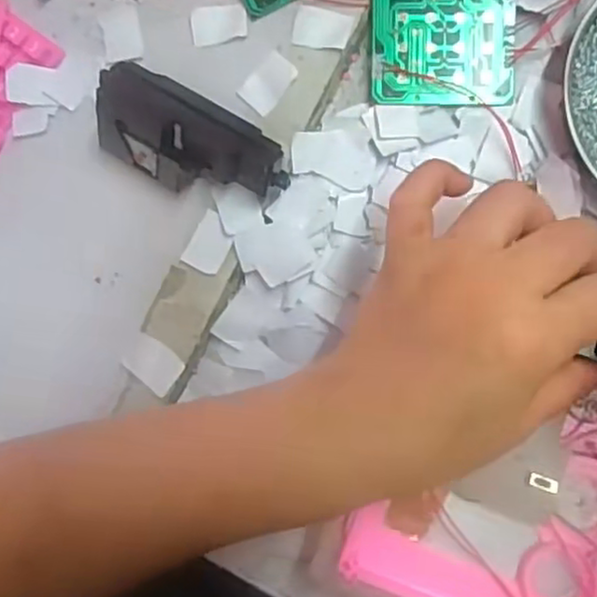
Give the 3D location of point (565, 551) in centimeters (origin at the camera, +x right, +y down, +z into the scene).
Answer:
(11.7, 11.0, 29.7)

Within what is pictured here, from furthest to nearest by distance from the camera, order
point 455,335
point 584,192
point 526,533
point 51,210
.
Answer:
point 51,210 → point 584,192 → point 526,533 → point 455,335

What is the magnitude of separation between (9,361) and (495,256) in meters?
0.26

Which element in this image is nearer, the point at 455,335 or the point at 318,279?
the point at 455,335

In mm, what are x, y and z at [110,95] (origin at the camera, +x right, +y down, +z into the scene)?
(-90, -98, 332)

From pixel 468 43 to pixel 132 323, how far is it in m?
0.22

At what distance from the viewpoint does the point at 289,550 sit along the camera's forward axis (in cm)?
35.4

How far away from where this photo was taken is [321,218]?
1.137 feet

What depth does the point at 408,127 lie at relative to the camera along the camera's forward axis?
0.35 m

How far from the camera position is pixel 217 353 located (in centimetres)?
36.1

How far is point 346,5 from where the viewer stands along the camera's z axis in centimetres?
35.0

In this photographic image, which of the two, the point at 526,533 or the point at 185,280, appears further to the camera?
the point at 185,280

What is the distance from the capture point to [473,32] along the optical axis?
0.34m

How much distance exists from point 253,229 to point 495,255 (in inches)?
5.42

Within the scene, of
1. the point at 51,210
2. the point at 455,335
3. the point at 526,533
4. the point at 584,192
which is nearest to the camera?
the point at 455,335

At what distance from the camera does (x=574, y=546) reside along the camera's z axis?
29.6 cm

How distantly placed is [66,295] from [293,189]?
0.13 metres

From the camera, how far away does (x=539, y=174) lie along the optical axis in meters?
0.34

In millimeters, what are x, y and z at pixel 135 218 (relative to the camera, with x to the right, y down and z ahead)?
(-84, -42, 361)

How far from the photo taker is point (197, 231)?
0.35 m

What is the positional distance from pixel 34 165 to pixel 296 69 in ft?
0.49

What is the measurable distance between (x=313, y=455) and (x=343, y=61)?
20.6 cm

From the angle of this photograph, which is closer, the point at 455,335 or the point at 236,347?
the point at 455,335
